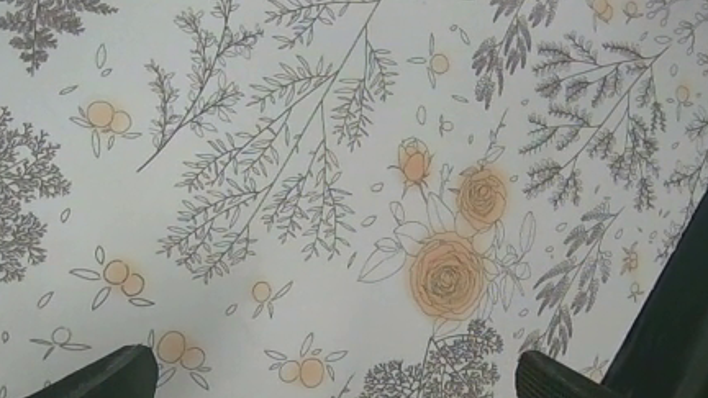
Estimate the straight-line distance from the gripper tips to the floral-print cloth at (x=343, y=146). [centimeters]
15.2
